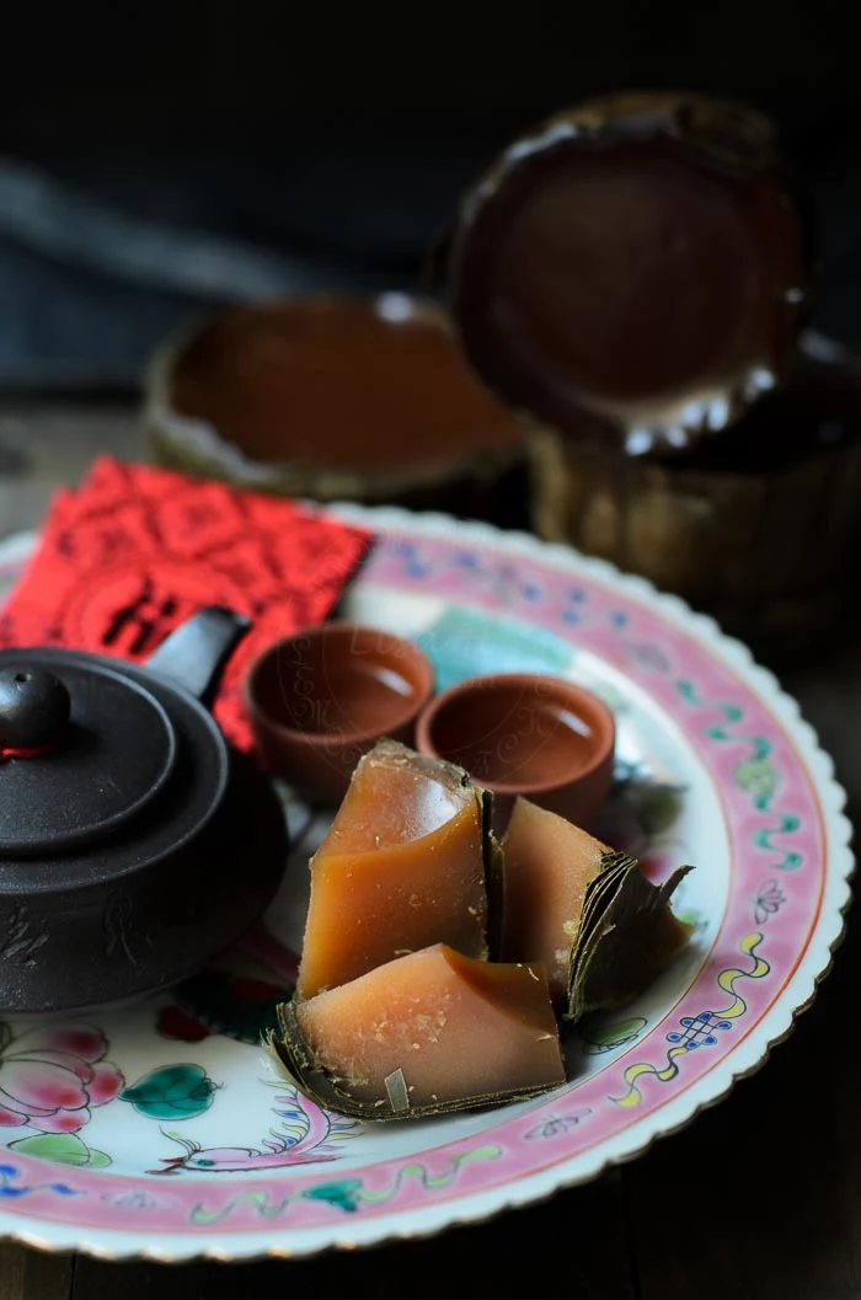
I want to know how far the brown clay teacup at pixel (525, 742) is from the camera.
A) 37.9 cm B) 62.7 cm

B

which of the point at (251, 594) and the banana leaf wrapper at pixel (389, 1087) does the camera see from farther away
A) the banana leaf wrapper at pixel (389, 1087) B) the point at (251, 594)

B

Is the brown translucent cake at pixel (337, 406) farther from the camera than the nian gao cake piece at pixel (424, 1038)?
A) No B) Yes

B

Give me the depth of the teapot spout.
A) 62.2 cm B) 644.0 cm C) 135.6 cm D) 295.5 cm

A

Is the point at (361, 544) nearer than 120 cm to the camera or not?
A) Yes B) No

A

